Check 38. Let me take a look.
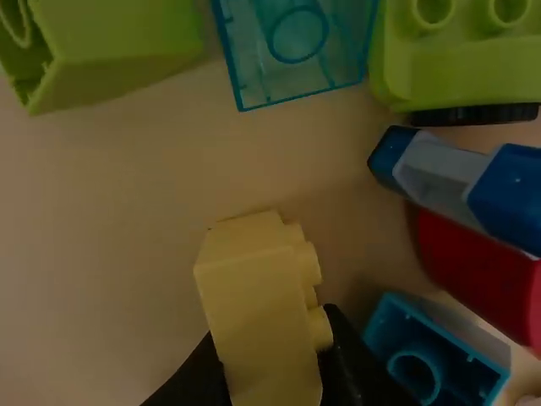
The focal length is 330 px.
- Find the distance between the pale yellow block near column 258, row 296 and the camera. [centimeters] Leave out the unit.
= 6.4
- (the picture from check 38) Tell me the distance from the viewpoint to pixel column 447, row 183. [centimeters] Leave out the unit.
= 6.6
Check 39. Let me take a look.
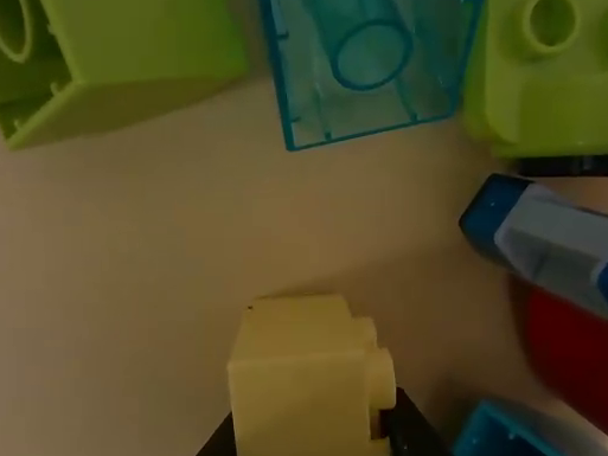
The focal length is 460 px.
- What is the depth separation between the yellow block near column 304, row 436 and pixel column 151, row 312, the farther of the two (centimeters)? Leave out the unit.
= 3.1
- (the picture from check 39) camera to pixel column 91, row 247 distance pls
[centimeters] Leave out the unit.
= 9.3
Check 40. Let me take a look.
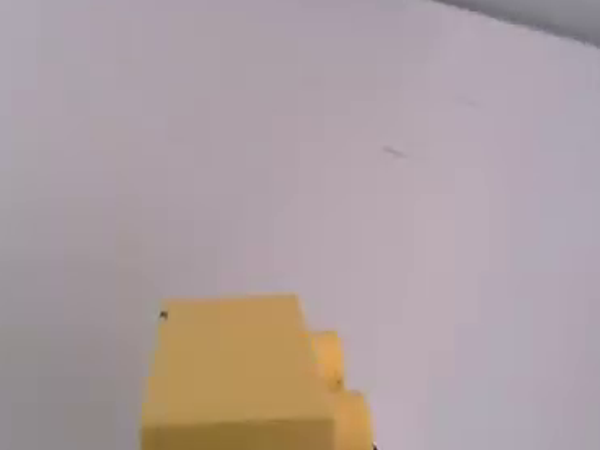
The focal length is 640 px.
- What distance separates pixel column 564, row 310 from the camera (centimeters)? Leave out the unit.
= 28.7
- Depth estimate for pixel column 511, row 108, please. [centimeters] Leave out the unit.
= 31.7
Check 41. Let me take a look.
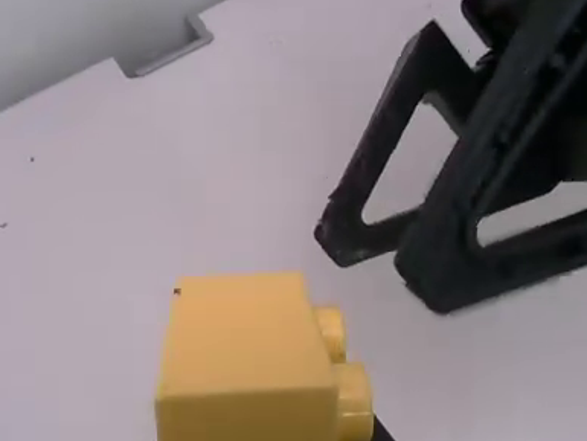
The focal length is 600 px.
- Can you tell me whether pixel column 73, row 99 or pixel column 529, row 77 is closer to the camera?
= pixel column 529, row 77
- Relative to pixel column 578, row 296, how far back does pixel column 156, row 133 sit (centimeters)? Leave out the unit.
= 7.4
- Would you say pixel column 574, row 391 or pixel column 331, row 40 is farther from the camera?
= pixel column 331, row 40
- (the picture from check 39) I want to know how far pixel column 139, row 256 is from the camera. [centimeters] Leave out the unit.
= 9.3
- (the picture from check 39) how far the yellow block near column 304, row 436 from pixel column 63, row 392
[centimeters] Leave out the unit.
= 5.9
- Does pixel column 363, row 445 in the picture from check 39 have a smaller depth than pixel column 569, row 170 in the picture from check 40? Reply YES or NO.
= YES
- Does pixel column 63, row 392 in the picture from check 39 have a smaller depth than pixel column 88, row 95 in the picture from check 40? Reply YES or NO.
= YES
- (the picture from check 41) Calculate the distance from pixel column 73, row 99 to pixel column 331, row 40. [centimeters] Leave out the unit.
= 17.5
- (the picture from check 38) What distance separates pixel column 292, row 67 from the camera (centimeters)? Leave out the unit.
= 7.9
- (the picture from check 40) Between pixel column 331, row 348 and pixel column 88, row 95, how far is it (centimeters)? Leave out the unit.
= 22.2
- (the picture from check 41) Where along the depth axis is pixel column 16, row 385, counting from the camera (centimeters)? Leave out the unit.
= 28.8
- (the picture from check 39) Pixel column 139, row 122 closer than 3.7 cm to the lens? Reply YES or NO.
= NO
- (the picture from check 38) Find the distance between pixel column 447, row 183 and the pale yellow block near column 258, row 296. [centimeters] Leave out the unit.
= 4.4
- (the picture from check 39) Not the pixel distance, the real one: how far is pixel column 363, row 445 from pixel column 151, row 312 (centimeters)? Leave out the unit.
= 5.2
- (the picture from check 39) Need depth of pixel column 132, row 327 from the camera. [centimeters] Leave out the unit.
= 9.5
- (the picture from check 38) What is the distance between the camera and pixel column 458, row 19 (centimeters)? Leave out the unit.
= 6.9
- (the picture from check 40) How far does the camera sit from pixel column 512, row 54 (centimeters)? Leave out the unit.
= 32.8
